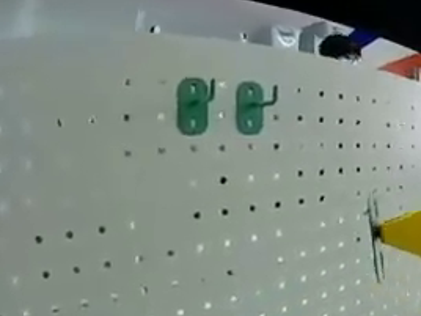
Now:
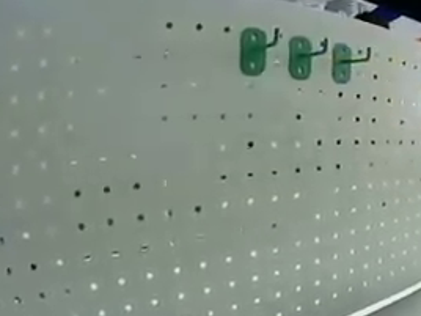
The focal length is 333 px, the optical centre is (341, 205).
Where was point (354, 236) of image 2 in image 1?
[326, 299]
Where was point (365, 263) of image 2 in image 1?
out of view
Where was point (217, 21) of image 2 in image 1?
[151, 73]
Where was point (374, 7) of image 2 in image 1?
[351, 30]
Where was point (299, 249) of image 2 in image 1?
out of view
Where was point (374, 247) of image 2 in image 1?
[350, 307]
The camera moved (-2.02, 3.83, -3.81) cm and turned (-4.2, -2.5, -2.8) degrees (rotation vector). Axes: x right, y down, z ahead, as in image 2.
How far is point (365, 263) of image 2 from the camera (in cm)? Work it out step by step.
In image 1: out of view, so can't triangulate
Depth ≈ 42.0 cm
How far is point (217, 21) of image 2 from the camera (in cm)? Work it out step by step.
In image 1: (151, 73)
Lens distortion: too large to triangulate
Depth ≈ 23.8 cm
